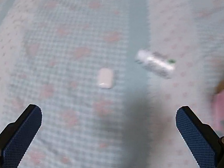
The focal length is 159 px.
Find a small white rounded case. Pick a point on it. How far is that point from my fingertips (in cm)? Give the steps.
Where the fingertips would meet: at (108, 104), depth ~ 13.1 cm
Small white rounded case: at (105, 78), depth ~ 44.4 cm
Ahead = object depth - fingertip depth = 44.4 - 13.1 = 31.3 cm
Right of the fingertips ~ -0.7 cm
Down from the fingertips ~ 0.7 cm
Straight-line distance = sqrt(ahead**2 + right**2 + down**2) = sqrt(31.3**2 + (-0.7)**2 + 0.7**2) = 31.3 cm
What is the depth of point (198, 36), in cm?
50.2
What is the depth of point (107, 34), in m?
0.526
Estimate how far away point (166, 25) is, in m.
0.534
